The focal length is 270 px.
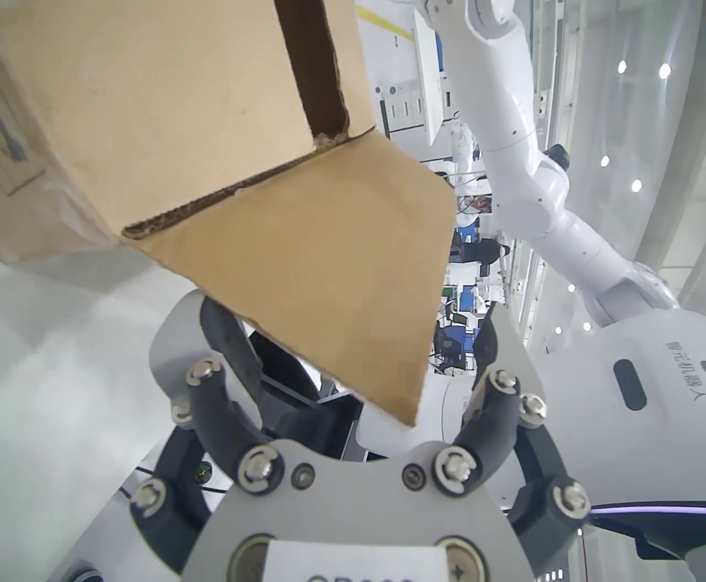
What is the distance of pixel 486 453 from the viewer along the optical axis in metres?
0.07

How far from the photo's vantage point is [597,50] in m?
5.49

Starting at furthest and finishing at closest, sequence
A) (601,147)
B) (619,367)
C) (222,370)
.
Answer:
(601,147) → (619,367) → (222,370)

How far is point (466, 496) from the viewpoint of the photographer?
0.197ft

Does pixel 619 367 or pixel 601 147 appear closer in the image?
pixel 619 367

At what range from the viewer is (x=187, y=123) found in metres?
0.10

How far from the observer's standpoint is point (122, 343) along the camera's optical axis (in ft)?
0.70

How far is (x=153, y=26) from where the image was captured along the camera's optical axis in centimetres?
8.5

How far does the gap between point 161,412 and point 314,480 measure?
0.26 metres

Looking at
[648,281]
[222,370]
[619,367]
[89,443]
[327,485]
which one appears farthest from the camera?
[648,281]

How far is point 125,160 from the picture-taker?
86 millimetres

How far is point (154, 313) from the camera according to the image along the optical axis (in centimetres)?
23.6

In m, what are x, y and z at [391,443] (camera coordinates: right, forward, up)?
(0.060, 0.501, -0.295)

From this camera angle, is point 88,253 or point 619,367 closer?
point 88,253

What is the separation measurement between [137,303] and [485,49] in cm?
44.4

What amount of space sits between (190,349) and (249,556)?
0.06 meters

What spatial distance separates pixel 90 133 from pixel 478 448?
14.7 cm

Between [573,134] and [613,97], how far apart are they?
1.21 metres

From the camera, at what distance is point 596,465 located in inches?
11.19

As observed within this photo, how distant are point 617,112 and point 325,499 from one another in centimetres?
1025.5

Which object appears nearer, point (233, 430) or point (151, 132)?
point (233, 430)

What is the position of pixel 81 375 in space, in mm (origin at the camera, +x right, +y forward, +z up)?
(-211, 186, -64)

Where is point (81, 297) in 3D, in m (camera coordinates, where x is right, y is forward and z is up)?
(-0.210, 0.187, -0.005)
